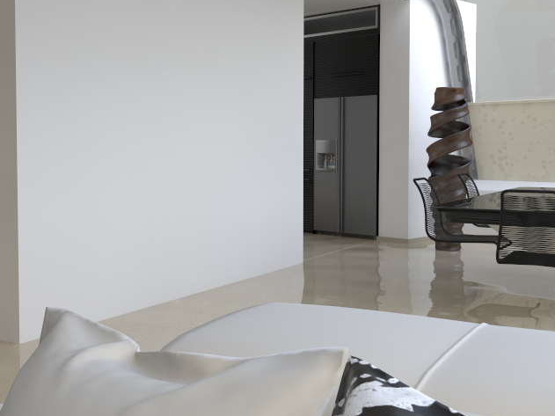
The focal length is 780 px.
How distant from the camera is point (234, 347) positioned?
52.0 inches

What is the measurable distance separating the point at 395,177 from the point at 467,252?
1.36 m

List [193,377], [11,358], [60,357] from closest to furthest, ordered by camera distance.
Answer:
[193,377] → [60,357] → [11,358]

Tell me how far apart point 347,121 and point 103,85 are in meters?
5.30

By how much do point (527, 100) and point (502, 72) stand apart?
48 centimetres

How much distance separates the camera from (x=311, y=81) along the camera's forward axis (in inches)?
409

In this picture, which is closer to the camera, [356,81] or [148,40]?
[148,40]

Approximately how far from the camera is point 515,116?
32.3 feet

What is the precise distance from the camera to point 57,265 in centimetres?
482

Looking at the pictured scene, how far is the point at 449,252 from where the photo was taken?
8767 mm

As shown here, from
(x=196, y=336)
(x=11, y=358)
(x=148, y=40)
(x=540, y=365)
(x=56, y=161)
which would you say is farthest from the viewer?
(x=148, y=40)

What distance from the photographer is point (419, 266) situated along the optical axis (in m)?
7.79

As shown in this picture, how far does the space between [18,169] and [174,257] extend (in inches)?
68.5

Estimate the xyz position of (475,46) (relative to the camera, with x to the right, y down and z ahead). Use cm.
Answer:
(247, -203, 994)

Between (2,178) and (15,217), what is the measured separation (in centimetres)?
25

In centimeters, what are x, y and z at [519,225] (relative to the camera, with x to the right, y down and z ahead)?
(156, 11, 522)

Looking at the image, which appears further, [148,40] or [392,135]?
[392,135]

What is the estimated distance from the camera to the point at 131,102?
5405 millimetres

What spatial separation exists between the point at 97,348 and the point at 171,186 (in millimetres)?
4873

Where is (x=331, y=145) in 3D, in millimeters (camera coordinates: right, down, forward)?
(691, -812, 10194)

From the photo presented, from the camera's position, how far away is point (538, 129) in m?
9.72

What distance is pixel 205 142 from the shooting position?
626 centimetres

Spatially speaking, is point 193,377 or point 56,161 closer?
point 193,377
